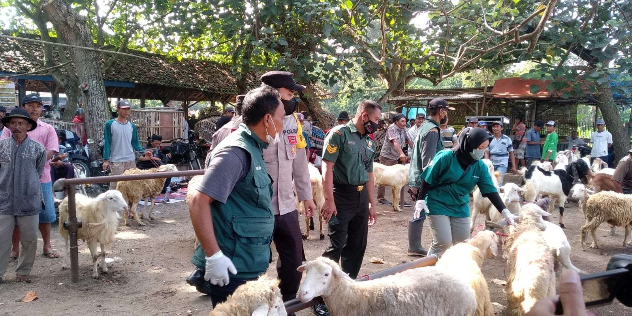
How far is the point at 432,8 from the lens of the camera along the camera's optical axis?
1051cm

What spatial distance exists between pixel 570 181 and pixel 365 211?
6778mm

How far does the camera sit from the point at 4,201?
459 centimetres

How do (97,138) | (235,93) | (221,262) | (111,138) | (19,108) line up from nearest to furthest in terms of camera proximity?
(221,262), (19,108), (111,138), (97,138), (235,93)

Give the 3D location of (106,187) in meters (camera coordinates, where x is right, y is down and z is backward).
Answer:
(-5.29, 0.74, -10.25)

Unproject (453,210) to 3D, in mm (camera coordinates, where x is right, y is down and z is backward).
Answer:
(1426, 546, -4215)

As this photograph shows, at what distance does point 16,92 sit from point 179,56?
6126 mm

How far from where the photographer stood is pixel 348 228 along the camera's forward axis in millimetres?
4320

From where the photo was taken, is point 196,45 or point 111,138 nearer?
point 111,138

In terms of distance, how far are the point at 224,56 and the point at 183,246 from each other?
13.4 metres

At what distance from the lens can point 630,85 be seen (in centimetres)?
1233

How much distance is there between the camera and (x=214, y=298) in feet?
7.54

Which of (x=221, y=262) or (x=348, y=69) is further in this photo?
(x=348, y=69)

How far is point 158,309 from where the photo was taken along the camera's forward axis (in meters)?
4.19

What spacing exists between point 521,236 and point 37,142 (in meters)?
5.59

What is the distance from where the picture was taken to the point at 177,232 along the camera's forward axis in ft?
24.0

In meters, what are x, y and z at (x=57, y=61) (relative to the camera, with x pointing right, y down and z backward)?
(-9.15, -3.44, -14.41)

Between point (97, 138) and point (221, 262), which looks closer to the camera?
point (221, 262)

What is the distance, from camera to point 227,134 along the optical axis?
4184 mm

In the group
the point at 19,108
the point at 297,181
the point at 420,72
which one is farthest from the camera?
the point at 420,72

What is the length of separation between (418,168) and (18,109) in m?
4.98

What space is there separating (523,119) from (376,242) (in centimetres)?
1283

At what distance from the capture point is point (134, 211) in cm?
764
